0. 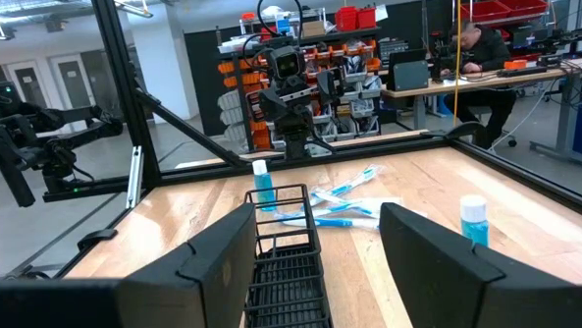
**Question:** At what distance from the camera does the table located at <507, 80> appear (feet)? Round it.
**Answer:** 7 ft

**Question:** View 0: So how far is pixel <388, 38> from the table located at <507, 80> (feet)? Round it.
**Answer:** 9 ft

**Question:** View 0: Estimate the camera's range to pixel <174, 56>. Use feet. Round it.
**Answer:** 16 ft

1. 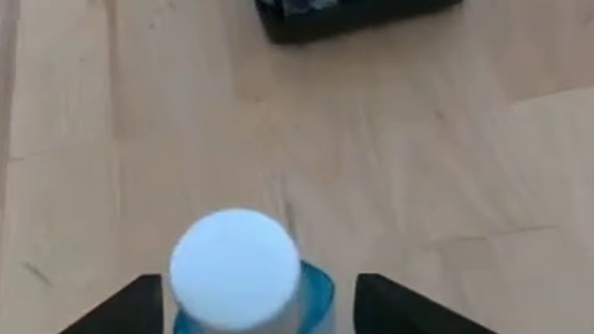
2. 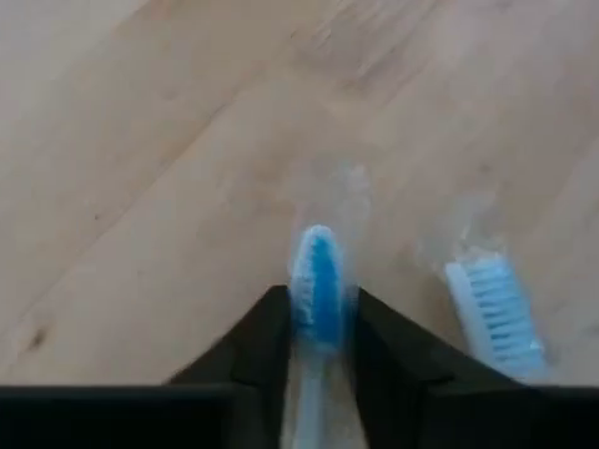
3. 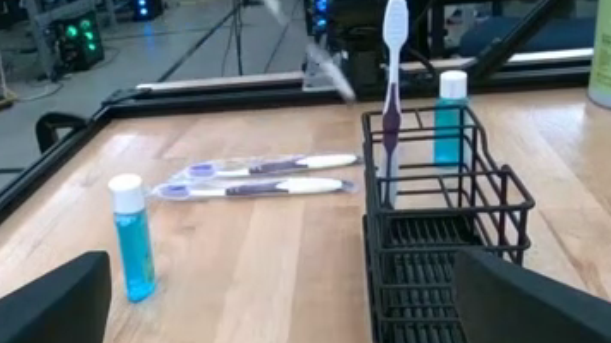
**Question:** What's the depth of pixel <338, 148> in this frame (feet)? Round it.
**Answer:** 2 ft

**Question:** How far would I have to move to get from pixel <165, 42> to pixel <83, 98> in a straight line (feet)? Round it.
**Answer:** 4 ft

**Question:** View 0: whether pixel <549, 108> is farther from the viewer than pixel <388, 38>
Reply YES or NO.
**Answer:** NO

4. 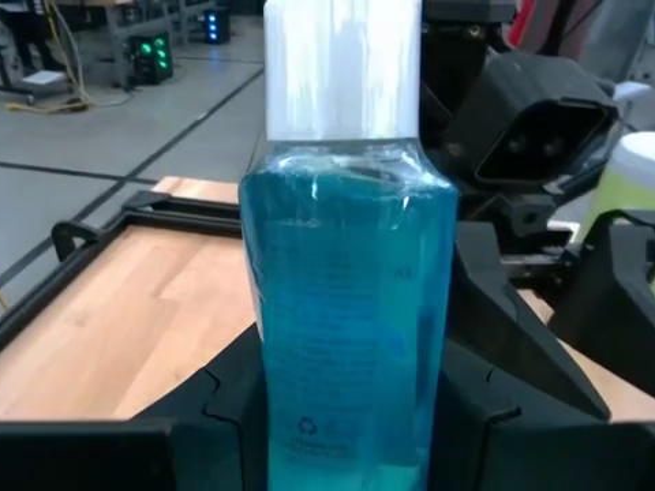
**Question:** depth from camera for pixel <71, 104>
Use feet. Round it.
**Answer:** 12 ft

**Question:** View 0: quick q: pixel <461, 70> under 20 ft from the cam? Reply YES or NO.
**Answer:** YES

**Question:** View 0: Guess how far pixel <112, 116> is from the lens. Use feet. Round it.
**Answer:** 3 ft

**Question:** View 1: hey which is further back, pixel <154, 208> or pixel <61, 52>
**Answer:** pixel <61, 52>

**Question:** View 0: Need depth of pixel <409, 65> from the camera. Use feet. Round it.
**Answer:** 7 ft

